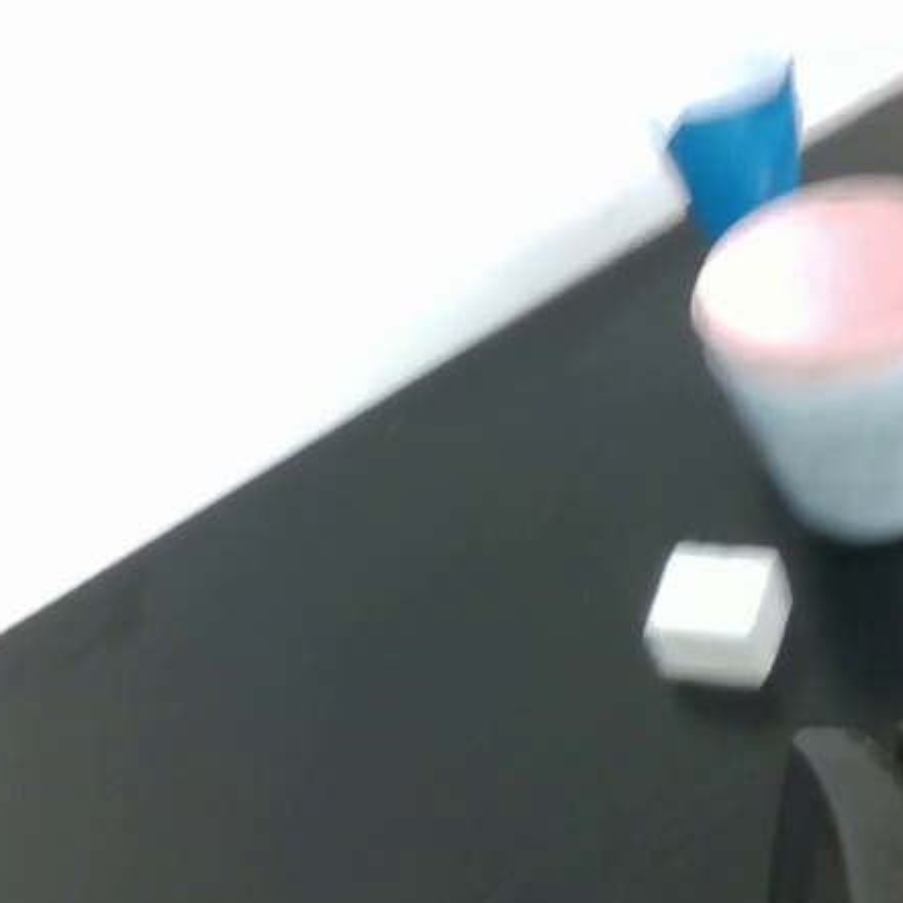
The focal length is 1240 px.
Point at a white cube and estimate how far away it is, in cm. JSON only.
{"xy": [711, 609], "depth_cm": 40.6}
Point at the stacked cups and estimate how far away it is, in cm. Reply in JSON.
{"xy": [850, 368], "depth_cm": 36.7}
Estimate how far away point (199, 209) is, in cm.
53.7
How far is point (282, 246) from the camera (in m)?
0.564
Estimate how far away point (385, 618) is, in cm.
50.6
